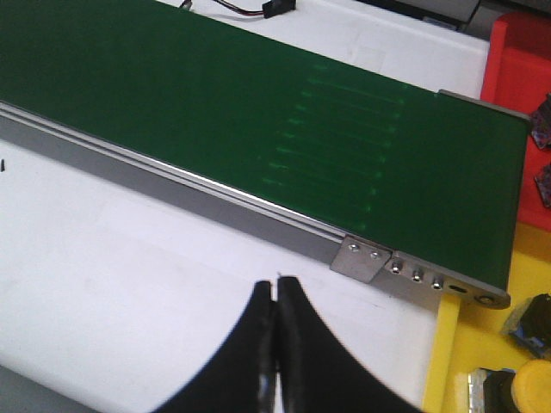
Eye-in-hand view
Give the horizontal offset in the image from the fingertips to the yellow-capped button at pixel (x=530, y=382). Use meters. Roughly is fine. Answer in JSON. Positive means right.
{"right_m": 0.15}
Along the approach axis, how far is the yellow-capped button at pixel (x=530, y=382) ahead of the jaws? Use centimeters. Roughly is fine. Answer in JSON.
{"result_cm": 10}
